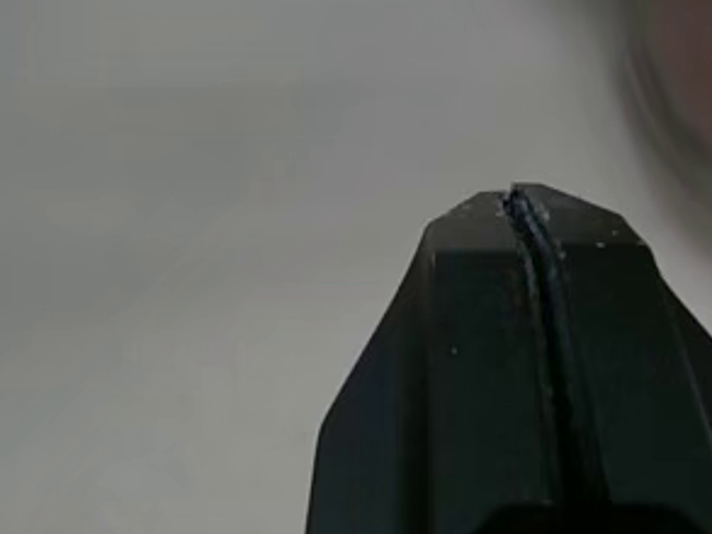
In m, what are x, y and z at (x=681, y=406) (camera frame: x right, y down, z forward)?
(0.022, 0.009, 0.063)

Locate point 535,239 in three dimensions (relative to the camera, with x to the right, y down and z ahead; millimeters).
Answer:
(14, -2, 76)

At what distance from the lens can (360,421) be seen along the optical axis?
0.221 feet

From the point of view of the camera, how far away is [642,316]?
0.224 ft

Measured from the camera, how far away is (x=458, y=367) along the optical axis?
6.5 centimetres

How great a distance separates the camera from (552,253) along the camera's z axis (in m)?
0.073

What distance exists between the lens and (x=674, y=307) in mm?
71

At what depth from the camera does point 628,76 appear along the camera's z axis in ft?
0.612

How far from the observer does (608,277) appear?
0.071m

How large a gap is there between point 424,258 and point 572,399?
1.8 cm

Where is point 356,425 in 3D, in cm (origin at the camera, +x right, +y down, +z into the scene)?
(0.0, 1.1, 6.7)

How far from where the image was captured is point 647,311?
0.069m

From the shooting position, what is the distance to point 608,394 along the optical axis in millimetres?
63
